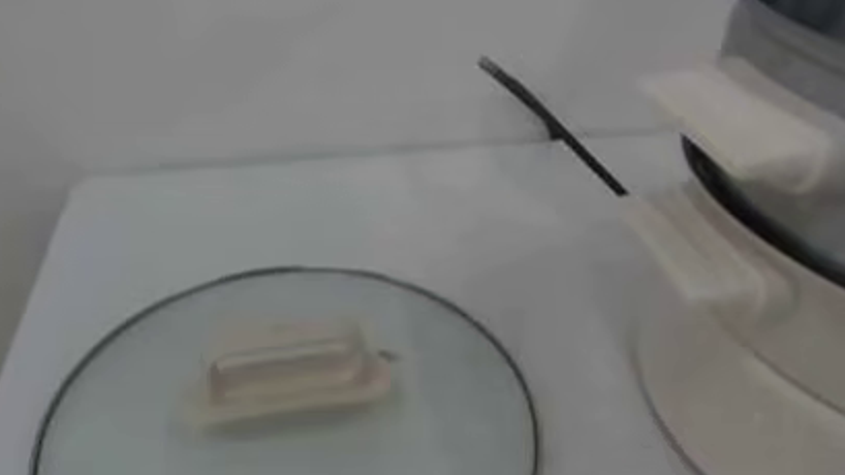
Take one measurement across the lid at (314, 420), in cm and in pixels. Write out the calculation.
Actual size ≈ 27.7 cm
Opposite edges: (34, 459), (527, 392)
Size in the image = √((527 - 34)² + (459 - 392)²) = 498 px
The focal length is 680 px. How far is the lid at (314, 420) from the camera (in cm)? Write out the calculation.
Distance = focal length · actual size / size in the image = 680 · 27.7 / 498 = 37.8 cm
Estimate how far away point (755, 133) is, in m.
0.233
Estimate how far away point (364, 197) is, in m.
0.564
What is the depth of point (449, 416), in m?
0.380
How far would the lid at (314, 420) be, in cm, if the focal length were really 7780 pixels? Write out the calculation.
Distance = focal length · actual size / size in the image = 7780 · 27.7 / 498 = 432.7 cm
